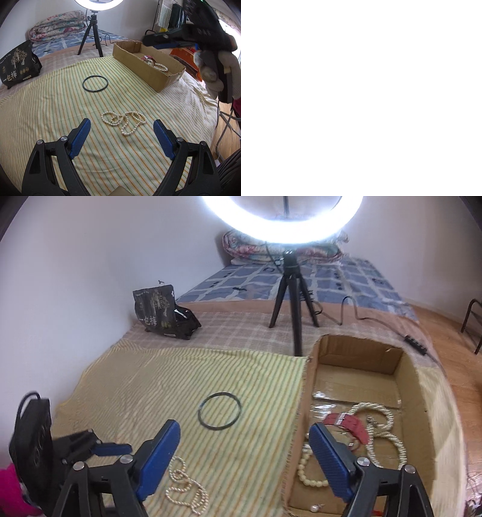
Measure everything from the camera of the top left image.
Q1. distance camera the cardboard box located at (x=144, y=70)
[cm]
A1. It's about 25.2 cm away.

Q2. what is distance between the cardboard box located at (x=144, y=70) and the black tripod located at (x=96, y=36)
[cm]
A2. It's about 25.3 cm.

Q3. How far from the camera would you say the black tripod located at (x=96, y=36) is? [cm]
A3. Approximately 31.9 cm.

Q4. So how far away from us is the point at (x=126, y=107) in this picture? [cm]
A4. It's 20.4 cm away.

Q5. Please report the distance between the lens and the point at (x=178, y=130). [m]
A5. It's 0.175 m away.

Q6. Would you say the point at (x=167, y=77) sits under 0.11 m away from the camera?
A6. No.

